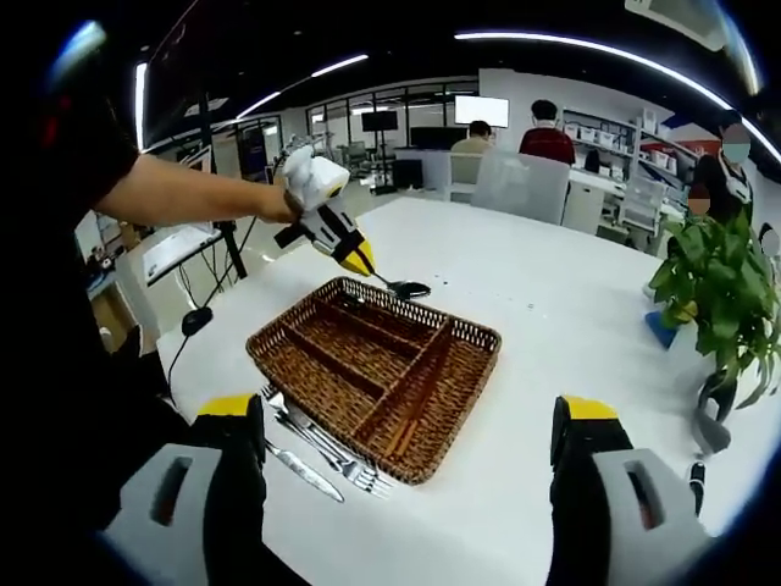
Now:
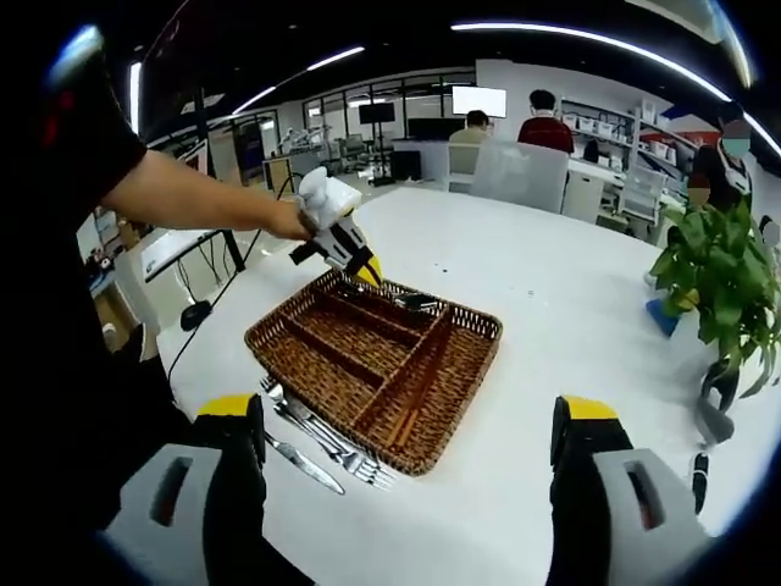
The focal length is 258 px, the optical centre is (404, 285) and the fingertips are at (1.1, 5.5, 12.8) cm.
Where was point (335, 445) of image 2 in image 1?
[335, 454]
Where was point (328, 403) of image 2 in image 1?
[329, 412]
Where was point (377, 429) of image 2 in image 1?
[377, 438]
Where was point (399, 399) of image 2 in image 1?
[399, 410]
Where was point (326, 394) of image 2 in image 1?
[326, 404]
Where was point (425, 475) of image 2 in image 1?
[423, 484]
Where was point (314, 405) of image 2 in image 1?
[314, 415]
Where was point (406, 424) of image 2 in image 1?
[406, 434]
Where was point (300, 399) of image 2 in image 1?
[301, 408]
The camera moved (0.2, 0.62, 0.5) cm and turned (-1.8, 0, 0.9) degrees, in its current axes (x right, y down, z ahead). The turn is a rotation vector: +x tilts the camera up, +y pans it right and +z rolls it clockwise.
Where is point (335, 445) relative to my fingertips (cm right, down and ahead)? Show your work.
Same point in image 1: (335, 454)
Lens distortion: too large to triangulate
Estimated depth ≈ 27.7 cm
Right of the camera ≈ -8.9 cm
Down from the camera ≈ 20.6 cm
Offset = (right, down, depth) - fingertips = (-8.9, 20.6, 27.7) - (1.1, 5.5, 12.8) = (-10.0, 15.1, 14.9) cm
Between the fingers? no
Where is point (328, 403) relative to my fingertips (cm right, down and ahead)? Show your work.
Same point in image 1: (329, 412)
Lens distortion: too large to triangulate
Estimated depth ≈ 32.3 cm
Right of the camera ≈ -10.6 cm
Down from the camera ≈ 16.6 cm
Offset = (right, down, depth) - fingertips = (-10.6, 16.6, 32.3) - (1.1, 5.5, 12.8) = (-11.7, 11.1, 19.5) cm
Between the fingers? no
